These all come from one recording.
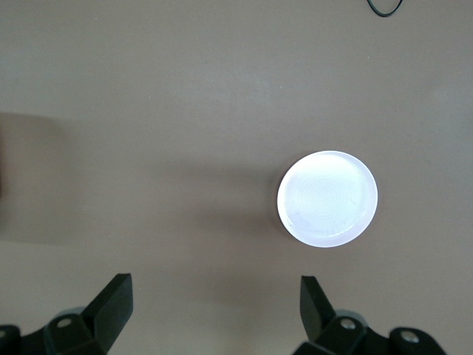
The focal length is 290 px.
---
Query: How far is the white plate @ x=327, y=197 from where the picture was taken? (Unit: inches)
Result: 21.4 inches
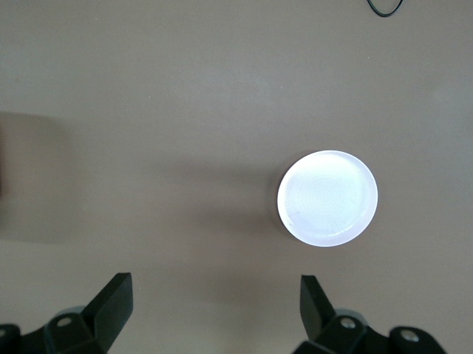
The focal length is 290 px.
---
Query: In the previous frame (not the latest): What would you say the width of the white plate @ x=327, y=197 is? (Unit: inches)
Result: 7.3 inches
